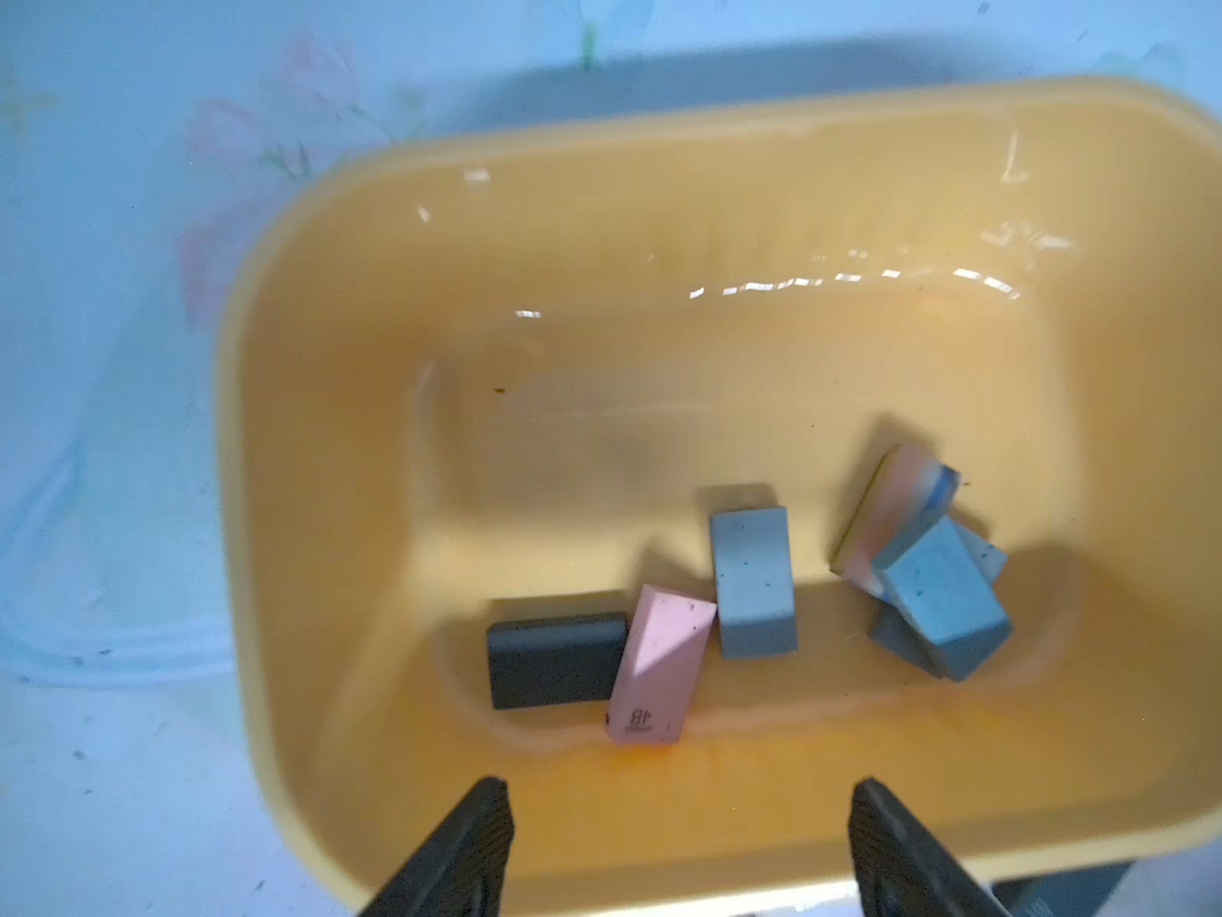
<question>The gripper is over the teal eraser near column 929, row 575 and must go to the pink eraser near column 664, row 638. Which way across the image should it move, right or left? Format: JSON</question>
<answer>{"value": "left"}</answer>
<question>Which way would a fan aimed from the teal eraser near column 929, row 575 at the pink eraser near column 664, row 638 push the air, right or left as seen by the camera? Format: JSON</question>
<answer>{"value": "left"}</answer>
